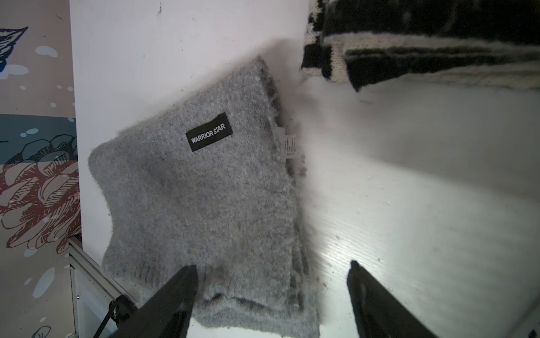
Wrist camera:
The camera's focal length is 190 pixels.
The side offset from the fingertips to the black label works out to 5.4 cm left.
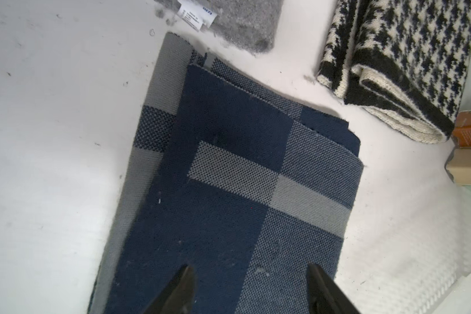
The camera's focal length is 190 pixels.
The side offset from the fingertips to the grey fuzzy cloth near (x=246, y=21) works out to 0.5 cm left.
